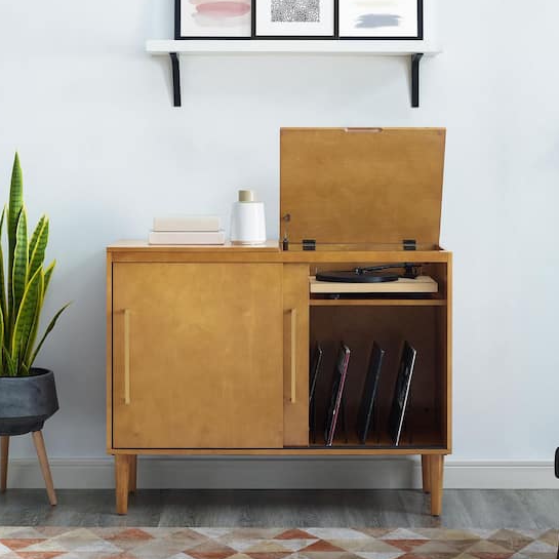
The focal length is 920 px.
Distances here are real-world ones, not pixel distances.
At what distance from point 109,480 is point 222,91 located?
1502mm

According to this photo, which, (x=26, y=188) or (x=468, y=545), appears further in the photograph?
(x=26, y=188)

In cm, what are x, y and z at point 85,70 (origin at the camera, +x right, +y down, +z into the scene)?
(-71, -76, 335)

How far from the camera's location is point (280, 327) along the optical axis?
9.86 ft

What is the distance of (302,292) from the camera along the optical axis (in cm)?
301

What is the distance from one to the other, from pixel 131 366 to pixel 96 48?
1190 mm

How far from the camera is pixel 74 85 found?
336 centimetres

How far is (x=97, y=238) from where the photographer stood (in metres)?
3.40

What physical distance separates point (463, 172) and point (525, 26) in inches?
22.7

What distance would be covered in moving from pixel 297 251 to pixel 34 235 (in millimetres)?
913

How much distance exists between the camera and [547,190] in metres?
3.39

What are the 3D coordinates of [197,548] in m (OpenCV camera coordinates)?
(-0.25, 0.82, 2.81)

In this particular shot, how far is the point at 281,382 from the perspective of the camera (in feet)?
9.91

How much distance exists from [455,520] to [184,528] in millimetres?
907

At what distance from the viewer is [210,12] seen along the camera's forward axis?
3302 millimetres

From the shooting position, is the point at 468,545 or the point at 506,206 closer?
the point at 468,545

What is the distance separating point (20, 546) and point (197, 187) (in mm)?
1380

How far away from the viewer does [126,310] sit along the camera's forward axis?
9.82 feet

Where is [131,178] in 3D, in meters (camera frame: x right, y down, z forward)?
(-0.54, -0.37, 3.38)

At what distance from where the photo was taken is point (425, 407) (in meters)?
3.33
